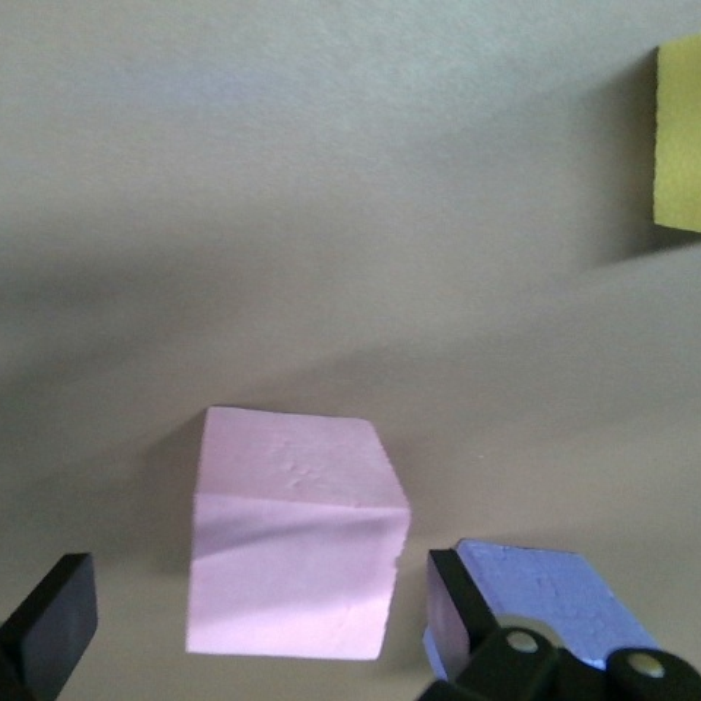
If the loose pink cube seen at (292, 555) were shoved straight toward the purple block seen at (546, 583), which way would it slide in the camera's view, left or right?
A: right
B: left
A

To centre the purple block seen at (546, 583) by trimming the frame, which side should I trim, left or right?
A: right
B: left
B

